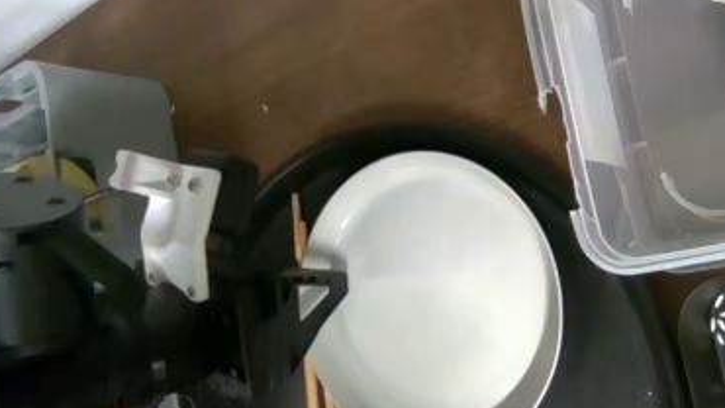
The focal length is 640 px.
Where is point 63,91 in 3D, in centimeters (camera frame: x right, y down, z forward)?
(-21.3, -8.0, 49.0)

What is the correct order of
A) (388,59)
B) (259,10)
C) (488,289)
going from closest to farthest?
(488,289), (388,59), (259,10)

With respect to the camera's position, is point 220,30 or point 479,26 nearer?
point 479,26

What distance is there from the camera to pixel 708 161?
11.89 inches

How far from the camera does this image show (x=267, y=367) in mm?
346

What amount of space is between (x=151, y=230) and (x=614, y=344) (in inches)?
9.76

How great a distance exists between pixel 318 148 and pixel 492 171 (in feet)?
0.41

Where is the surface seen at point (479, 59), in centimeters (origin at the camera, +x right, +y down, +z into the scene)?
(7.2, -8.8, 38.8)

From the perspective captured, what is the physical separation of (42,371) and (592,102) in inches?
10.67

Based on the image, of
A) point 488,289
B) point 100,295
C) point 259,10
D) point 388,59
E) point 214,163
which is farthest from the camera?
point 259,10

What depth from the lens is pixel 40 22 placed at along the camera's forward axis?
0.65m

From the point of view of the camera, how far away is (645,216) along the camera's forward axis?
31.3cm

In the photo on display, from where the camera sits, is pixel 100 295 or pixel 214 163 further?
pixel 214 163

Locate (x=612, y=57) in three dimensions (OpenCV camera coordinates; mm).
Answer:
(134, -79, 333)

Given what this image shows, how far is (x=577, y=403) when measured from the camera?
13.28 inches

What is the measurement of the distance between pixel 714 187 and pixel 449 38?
0.601 ft

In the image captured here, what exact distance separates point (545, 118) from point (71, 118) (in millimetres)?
339

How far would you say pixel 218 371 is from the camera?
349 millimetres

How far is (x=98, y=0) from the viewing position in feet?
2.03

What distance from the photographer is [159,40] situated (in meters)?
0.57

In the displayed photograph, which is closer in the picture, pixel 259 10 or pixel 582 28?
pixel 582 28

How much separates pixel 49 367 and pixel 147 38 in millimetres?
369

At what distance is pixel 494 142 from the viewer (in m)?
0.36
